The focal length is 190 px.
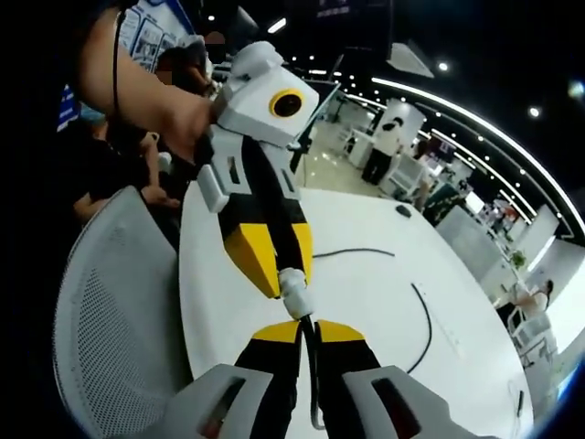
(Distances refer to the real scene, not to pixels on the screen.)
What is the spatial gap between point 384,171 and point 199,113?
3.728m

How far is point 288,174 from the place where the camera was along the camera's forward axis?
170 millimetres

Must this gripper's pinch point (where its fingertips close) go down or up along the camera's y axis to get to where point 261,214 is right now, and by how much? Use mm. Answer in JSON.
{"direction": "up", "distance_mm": 70}

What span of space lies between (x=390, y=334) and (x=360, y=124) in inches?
242.54

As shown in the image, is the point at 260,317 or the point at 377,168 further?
the point at 377,168

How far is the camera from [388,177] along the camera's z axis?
112.44 inches

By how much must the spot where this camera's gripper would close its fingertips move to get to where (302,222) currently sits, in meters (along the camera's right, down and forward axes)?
(-0.003, -0.066, 0.026)

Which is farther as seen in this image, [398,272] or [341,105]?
[341,105]

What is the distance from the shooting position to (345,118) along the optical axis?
17.351 feet

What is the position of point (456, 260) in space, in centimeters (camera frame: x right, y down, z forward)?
(82.5, 17.3, 77.2)

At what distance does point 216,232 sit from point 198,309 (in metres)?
0.182

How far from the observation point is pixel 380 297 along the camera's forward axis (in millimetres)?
412

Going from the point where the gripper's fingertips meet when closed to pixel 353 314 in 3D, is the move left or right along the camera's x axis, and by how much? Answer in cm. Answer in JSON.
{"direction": "right", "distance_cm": 10.1}

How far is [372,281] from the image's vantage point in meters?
0.448

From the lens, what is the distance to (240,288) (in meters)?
0.317

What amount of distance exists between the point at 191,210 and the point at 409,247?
725 mm

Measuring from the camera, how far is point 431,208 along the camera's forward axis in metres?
2.259

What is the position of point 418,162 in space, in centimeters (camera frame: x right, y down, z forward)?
(179.1, -99.8, 245.3)

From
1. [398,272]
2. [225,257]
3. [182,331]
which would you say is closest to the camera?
[182,331]

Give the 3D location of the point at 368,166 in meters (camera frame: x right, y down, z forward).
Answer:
(1.321, -1.183, 3.487)

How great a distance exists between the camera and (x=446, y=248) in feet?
2.720

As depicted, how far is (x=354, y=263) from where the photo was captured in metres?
0.475

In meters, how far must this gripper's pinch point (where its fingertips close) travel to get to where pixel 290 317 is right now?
0.206

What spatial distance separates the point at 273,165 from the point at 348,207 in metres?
0.588

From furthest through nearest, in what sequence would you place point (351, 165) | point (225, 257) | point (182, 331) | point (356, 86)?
point (356, 86) > point (351, 165) > point (225, 257) > point (182, 331)

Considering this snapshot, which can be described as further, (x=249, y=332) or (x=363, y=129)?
(x=363, y=129)

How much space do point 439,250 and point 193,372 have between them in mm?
1011
